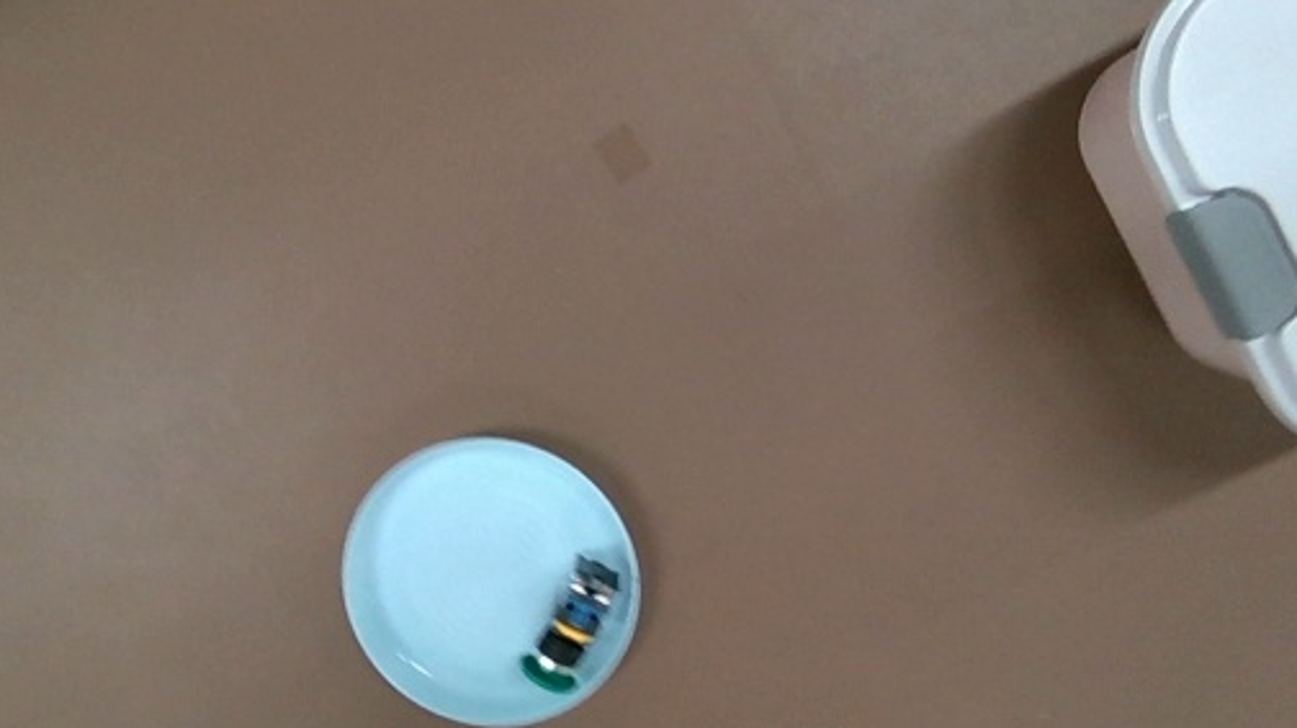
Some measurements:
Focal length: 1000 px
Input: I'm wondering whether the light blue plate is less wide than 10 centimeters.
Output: No
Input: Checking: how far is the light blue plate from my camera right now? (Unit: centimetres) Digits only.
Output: 63.2
